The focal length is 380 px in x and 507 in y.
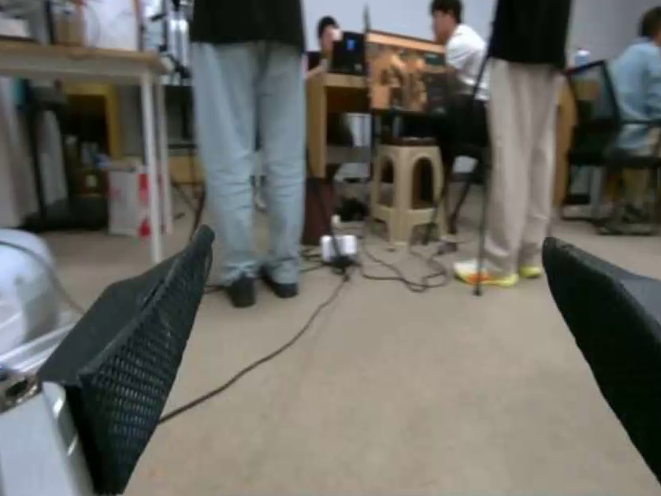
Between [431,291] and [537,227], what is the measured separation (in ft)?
1.670

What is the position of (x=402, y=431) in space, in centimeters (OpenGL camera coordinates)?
(15.5, -29.5, -80.7)

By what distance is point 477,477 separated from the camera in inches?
27.17

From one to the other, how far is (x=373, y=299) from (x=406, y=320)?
0.610ft

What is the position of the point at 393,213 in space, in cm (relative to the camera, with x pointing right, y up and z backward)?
(33.0, 13.2, -197.0)

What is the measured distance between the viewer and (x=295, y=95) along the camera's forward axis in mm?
1310

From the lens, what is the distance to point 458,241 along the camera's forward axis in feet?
6.758

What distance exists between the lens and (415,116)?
6.473ft

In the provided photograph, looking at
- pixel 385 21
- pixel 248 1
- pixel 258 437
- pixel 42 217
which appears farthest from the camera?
pixel 385 21

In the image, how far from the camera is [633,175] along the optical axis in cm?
242.1

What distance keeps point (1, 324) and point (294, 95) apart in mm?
942

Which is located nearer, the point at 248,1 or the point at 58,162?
the point at 248,1

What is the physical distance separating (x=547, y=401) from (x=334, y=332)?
0.602 metres

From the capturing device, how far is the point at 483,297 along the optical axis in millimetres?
1404

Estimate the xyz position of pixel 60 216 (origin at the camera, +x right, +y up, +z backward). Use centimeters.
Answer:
(-150.3, 12.9, -220.3)

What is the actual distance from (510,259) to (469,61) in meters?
0.990

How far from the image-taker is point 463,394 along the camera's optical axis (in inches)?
35.81

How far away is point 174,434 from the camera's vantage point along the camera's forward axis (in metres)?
0.820

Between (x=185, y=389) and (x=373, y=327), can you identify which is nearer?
(x=185, y=389)

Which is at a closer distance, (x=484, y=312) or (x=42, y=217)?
(x=484, y=312)

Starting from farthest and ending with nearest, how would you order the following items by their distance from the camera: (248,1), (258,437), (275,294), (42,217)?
(42,217), (275,294), (248,1), (258,437)

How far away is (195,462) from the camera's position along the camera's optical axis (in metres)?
0.747

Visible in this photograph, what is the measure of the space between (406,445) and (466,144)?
53.42 inches
